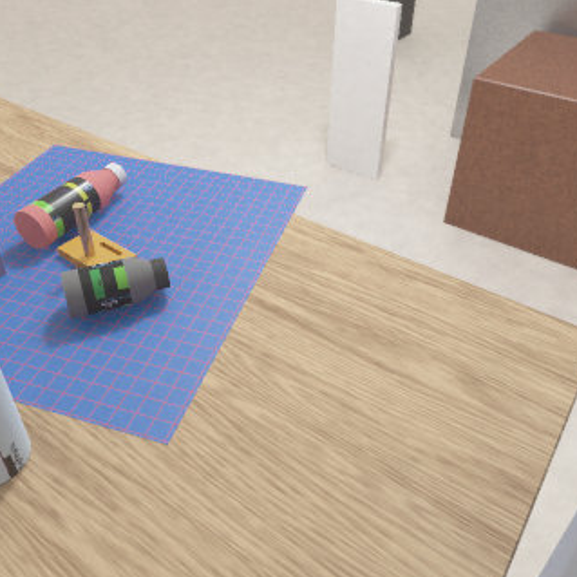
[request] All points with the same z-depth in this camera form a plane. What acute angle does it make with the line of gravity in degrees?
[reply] Approximately 40 deg
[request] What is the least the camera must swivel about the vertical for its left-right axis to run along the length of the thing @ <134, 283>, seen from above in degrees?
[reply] Approximately 23 deg
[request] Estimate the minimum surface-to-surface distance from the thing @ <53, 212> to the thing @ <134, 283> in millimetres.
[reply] Approximately 81 mm
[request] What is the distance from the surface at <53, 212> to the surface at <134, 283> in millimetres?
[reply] Approximately 150 mm
